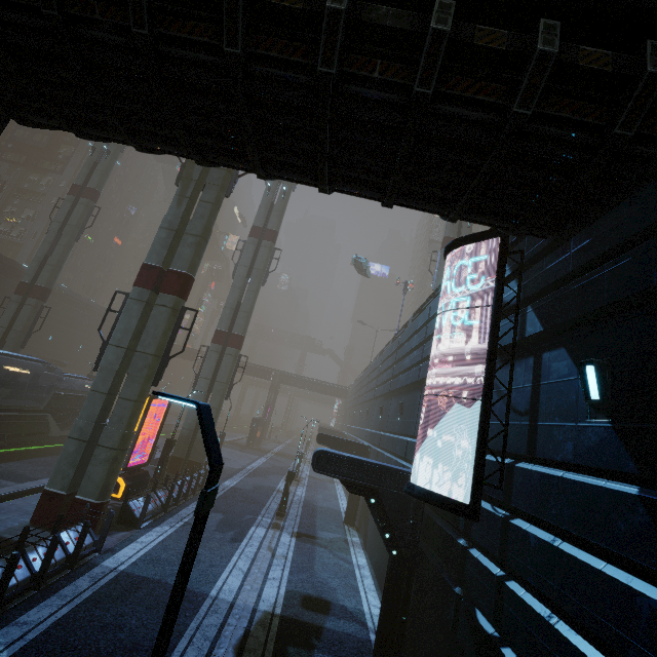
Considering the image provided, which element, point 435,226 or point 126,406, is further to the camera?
point 435,226

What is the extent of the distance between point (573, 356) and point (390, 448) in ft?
38.8

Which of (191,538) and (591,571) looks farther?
(591,571)

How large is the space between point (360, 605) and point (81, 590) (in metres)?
8.68

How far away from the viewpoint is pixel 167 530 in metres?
13.6

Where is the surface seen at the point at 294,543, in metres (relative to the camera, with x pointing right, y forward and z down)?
(-1.63, 15.55, 10.18)

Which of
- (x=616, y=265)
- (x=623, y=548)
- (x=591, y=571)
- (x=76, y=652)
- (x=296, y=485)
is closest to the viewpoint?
(x=623, y=548)

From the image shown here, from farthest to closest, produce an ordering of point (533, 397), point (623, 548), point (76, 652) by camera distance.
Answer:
point (76, 652), point (533, 397), point (623, 548)

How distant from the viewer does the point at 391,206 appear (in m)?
6.78

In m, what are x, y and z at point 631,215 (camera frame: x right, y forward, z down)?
(4.38, 4.74, -1.64)

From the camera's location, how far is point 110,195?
191ft

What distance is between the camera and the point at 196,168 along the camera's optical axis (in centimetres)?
1525

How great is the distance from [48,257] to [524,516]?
33188mm

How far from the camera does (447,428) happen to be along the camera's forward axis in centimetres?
949

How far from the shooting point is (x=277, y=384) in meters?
57.7

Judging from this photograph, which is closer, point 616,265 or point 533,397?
point 616,265

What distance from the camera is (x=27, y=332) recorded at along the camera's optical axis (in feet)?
79.4

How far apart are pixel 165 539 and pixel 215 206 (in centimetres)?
1393

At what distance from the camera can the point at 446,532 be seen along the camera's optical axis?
26.6ft

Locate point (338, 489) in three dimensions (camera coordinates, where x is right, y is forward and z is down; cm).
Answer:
(92, 3112, 1522)

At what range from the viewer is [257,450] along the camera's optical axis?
43.3 metres

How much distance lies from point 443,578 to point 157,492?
13664mm

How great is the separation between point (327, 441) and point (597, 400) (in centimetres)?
1863
